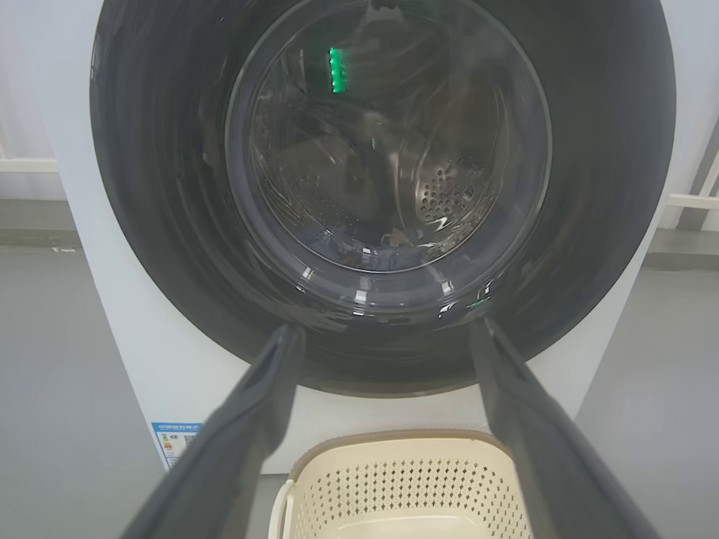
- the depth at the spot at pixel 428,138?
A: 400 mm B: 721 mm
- A
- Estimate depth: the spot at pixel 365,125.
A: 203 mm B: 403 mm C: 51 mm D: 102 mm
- B
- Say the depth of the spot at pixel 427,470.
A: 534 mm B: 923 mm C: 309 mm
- A
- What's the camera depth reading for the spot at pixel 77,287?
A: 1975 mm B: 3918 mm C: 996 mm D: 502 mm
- C
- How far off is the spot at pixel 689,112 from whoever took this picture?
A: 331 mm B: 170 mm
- A
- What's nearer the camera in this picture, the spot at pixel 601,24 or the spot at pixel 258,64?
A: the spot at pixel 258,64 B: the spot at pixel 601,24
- B
